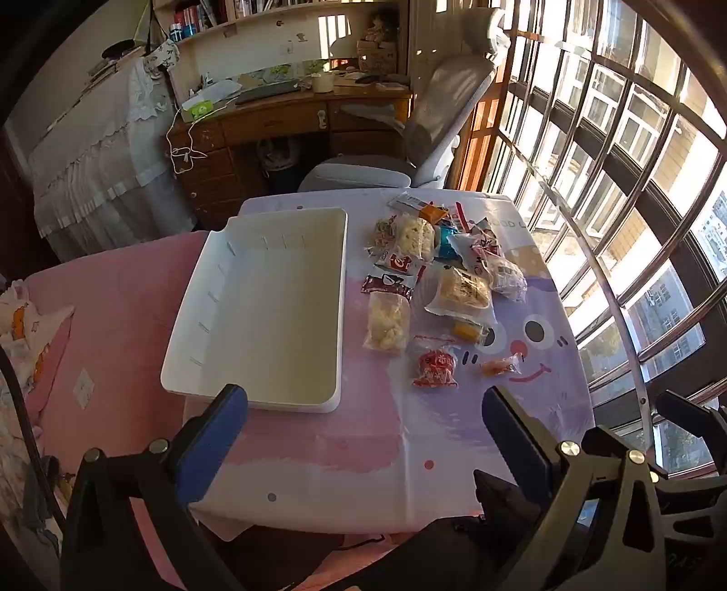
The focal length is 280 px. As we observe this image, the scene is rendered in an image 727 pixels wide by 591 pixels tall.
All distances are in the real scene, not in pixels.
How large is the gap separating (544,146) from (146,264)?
3.962 ft

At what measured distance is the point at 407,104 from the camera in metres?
0.906

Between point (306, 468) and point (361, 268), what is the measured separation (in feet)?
1.075

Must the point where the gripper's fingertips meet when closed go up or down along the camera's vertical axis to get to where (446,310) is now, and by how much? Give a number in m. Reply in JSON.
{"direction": "up", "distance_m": 0.032}

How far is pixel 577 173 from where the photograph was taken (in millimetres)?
430

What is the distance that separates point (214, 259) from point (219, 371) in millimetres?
195

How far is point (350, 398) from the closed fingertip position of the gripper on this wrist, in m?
0.251

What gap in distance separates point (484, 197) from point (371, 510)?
666 millimetres

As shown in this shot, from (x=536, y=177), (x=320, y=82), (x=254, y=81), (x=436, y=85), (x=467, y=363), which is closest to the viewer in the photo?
(x=467, y=363)

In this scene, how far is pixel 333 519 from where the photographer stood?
28.0 centimetres

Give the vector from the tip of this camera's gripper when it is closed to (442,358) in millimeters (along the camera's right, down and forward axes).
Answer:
(109, 32, 230)

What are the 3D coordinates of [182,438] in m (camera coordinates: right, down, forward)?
(-0.057, 0.042, 0.069)

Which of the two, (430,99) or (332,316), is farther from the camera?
(430,99)

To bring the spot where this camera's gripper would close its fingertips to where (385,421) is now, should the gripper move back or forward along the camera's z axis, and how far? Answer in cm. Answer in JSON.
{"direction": "forward", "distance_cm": 21.7}

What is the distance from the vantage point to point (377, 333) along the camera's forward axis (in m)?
0.382

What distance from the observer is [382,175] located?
2.004ft

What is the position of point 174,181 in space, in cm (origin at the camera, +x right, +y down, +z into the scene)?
(-103.1, -69.6, 116.7)

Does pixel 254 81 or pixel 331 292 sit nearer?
pixel 331 292

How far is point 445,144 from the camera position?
583 millimetres

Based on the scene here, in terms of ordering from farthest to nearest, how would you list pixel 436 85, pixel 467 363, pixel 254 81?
pixel 254 81 → pixel 436 85 → pixel 467 363

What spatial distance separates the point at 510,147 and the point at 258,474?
101.1 centimetres

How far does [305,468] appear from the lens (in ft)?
1.038

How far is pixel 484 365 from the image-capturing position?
369 millimetres

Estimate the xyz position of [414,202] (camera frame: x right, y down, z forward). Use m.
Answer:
(0.106, -0.213, 0.528)

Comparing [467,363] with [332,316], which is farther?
[332,316]

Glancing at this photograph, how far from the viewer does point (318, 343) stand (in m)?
0.406

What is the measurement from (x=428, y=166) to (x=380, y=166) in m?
0.395
